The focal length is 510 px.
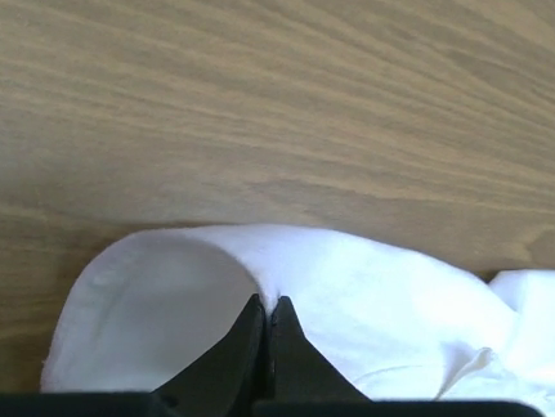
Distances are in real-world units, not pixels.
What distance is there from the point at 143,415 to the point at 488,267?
28.1 centimetres

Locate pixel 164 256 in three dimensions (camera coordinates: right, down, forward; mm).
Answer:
(-41, 18, 183)

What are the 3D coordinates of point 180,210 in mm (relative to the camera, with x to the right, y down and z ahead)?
(-37, 1, 195)

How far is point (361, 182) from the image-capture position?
23.9cm

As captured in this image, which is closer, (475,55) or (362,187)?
(362,187)

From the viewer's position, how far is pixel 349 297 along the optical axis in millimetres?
215

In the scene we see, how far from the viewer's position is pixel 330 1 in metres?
0.235

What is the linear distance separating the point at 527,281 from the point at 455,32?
14.5 centimetres

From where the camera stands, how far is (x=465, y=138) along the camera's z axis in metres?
0.277

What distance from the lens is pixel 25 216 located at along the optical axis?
16.8 cm

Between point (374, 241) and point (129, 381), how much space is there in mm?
120

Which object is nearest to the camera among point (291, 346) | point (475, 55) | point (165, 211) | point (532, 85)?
point (291, 346)

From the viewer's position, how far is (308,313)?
204mm

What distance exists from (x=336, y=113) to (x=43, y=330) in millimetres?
150

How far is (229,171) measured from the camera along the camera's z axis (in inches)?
8.10

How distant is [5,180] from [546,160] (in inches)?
11.75

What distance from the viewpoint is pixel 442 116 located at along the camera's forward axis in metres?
0.268

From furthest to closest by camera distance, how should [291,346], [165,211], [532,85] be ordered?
[532,85] > [165,211] > [291,346]

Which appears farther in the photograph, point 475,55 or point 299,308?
point 475,55

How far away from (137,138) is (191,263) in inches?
1.96

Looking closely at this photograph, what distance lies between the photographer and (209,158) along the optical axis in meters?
0.202

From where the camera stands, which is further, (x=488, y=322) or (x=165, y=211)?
(x=488, y=322)

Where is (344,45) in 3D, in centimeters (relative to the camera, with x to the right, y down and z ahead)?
(3.1, -7.5, 23.8)
